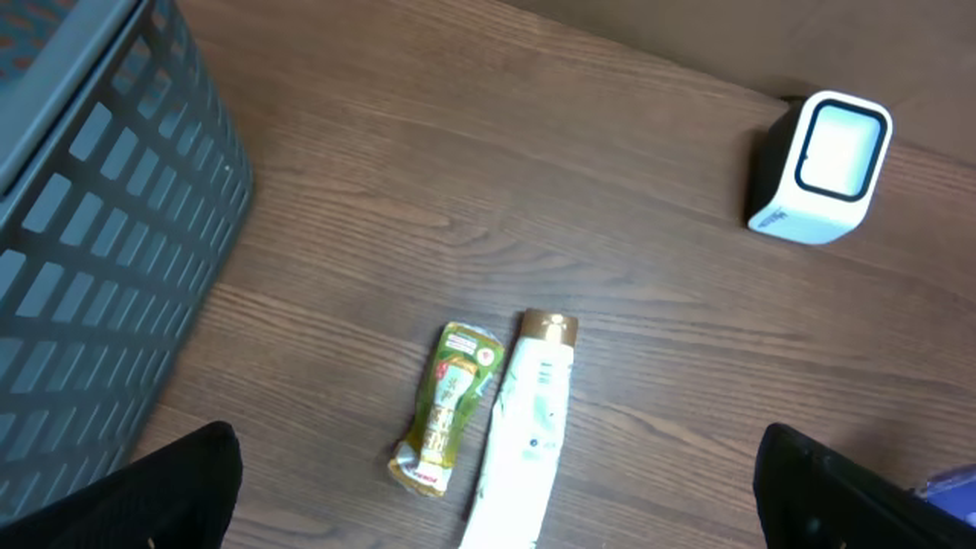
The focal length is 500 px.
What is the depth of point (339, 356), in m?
0.434
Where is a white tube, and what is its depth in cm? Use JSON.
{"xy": [522, 427], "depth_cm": 40.8}
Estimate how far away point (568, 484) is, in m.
0.434
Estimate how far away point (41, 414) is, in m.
0.251
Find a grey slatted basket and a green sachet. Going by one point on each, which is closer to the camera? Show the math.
Grey slatted basket: at (92, 229), depth: about 24.1 cm
Green sachet: at (446, 403), depth: about 38.4 cm
Compare the depths: 24.1 < 38.4
Answer: grey slatted basket
